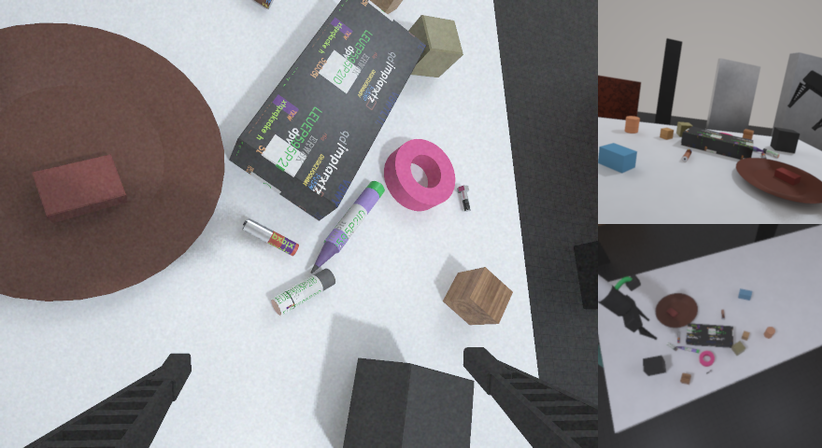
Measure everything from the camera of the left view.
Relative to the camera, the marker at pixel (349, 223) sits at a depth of twelve inches.
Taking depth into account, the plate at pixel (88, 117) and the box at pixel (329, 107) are seven inches apart.
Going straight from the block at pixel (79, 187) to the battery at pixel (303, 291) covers six inches.
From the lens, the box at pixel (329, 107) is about twelve inches away.
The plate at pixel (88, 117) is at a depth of eleven inches.
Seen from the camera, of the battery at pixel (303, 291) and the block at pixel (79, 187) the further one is the battery.
